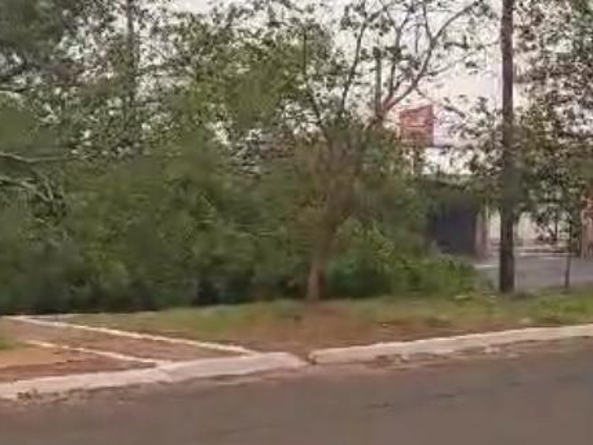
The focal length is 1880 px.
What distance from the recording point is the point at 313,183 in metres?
22.4

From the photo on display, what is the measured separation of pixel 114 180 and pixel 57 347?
7512 millimetres

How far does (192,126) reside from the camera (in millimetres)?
24102

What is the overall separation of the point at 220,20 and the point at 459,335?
4816mm

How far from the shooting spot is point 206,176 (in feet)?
83.0

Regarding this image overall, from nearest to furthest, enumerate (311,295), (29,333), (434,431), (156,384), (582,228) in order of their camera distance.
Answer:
(434,431)
(156,384)
(29,333)
(311,295)
(582,228)

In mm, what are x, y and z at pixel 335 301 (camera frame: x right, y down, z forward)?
(524, 1080, 25583)

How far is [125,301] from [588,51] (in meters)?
7.46

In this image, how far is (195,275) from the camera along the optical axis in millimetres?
26247

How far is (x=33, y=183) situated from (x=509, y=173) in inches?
263

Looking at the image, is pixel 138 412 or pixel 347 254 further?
pixel 347 254

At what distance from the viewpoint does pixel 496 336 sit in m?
21.3

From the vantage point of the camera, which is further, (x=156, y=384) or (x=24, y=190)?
(x=24, y=190)

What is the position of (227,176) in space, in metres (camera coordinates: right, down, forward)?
(-0.93, -0.62, 25.26)

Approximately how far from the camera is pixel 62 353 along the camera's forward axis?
58.5 ft

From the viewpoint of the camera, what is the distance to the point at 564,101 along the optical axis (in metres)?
27.1

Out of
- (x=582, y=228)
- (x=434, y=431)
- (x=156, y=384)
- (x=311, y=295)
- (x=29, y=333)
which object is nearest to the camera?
(x=434, y=431)

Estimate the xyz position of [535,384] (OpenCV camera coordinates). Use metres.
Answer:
(2.06, 1.40, 16.35)

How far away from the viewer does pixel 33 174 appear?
2627cm

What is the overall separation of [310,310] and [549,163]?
564 cm

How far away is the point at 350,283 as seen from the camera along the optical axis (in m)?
27.2

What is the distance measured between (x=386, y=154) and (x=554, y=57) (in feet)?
15.8
